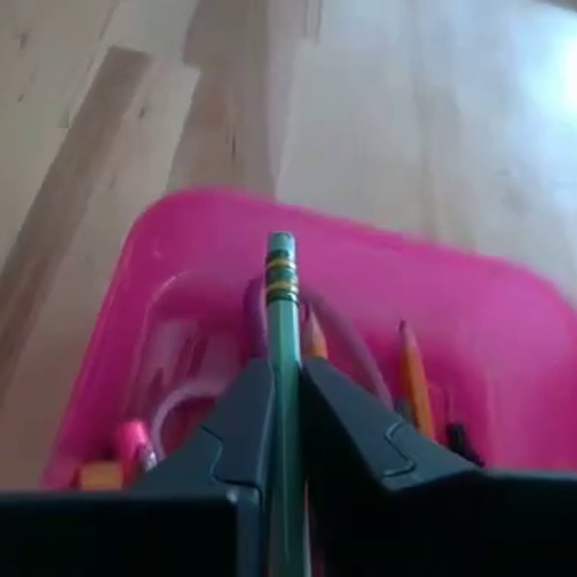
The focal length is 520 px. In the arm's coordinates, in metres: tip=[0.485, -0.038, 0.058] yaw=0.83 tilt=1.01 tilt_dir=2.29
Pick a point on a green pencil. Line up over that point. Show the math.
Green pencil: pixel (281, 281)
Spot straight below the gripper: (235, 462)
Gap right in the image ≈ -0.001 m
Gap up in the image ≈ 0.019 m
Image right, in the arm's axes = (cos(yaw), sin(yaw)) = (cos(0.83), sin(0.83)) = (0.675, 0.738)
Image up, in the arm's axes = (-sin(yaw), cos(yaw)) = (-0.738, 0.675)
Move = gap right · image right + gap up · image up = -0.001 · (0.675, 0.738) + 0.019 · (-0.738, 0.675) = (-0.015, 0.012) m
Target = tip + move = (0.485, -0.038) + (-0.015, 0.012) = (0.470, -0.026) m
Length of the move = √((-0.015)² + 0.012²) = 0.019 m
Lined up before moving (within 0.02 m)? 0.019 < 0.02, so yes
